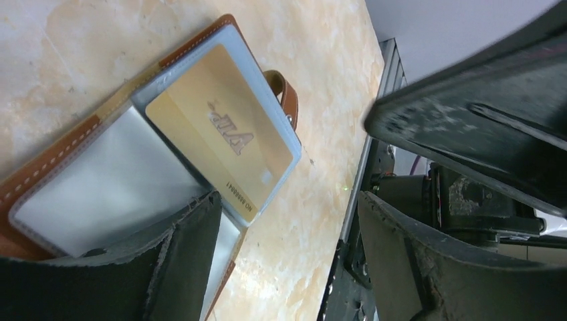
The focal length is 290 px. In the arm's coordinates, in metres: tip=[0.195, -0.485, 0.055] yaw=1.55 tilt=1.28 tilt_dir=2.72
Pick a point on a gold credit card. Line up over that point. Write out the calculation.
Gold credit card: pixel (207, 114)
Going straight down, the gripper lands at: (252, 200)
Offset right in the image ~ -0.037 m
Offset up in the image ~ 0.040 m
Image right, in the arm's axes = (cos(yaw), sin(yaw)) = (cos(1.55), sin(1.55)) = (0.021, 1.000)
Image up, in the arm's axes = (-sin(yaw), cos(yaw)) = (-1.000, 0.021)
Move = offset right * image right + offset up * image up = -0.037 * (0.021, 1.000) + 0.040 * (-1.000, 0.021) = (-0.041, -0.036) m
New position = tip + move = (0.195, -0.485) + (-0.041, -0.036) = (0.154, -0.521) m
Distance to move = sqrt((-0.041)**2 + (-0.036)**2) = 0.055 m
Lined up to begin with (within 0.02 m)? 0.055 >= 0.02, so no
